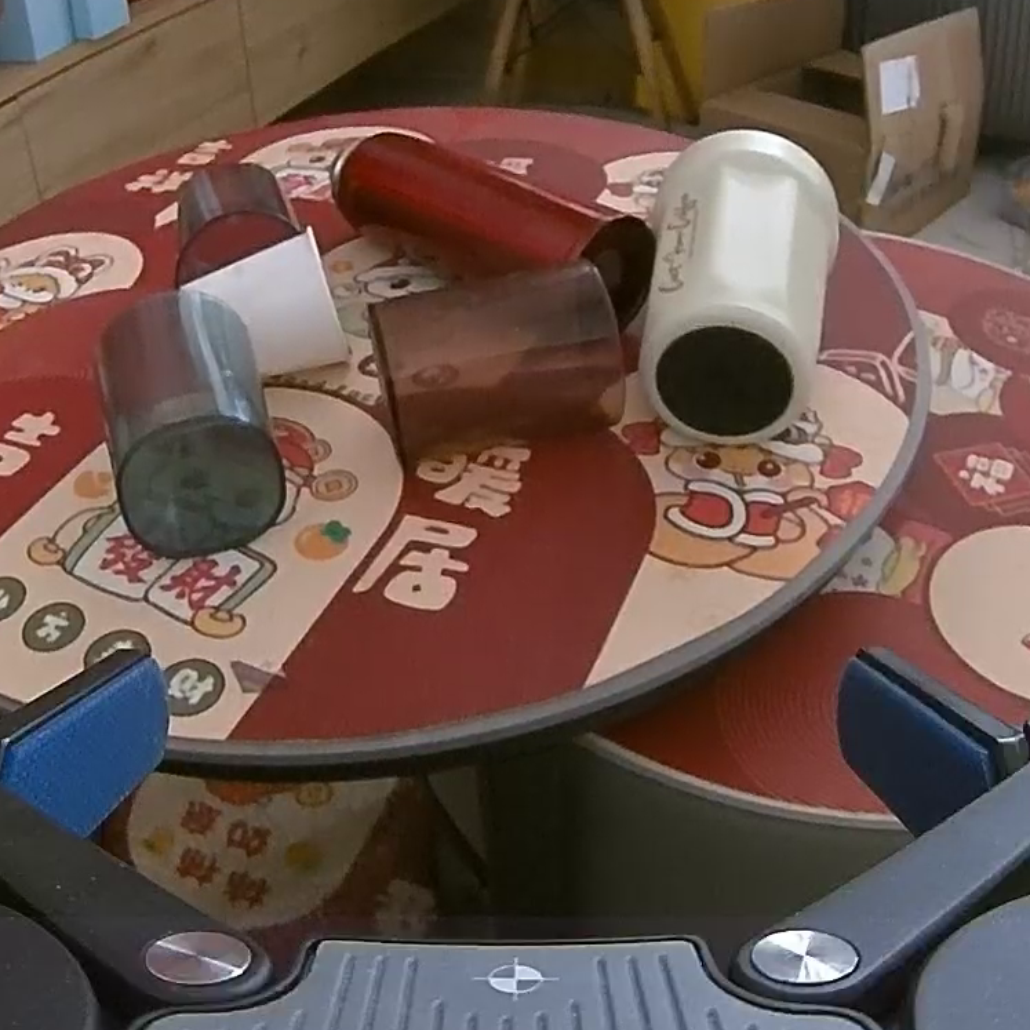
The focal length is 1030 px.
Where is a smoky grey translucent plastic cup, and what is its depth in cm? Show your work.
Location: (190, 423)
Edge pixels: (106, 442), (265, 404)
Apparent span = √((265 − 106)² + (442 − 404)²) = 163 px
Real span ≈ 5.7 cm
Depth = focal length × real span ÷ apparent span = 1030 × 5.7 ÷ 163 = 36.0 cm
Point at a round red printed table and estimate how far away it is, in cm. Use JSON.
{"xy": [526, 623], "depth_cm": 33.4}
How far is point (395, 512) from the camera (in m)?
0.380
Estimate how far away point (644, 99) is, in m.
1.916
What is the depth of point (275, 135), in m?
0.730
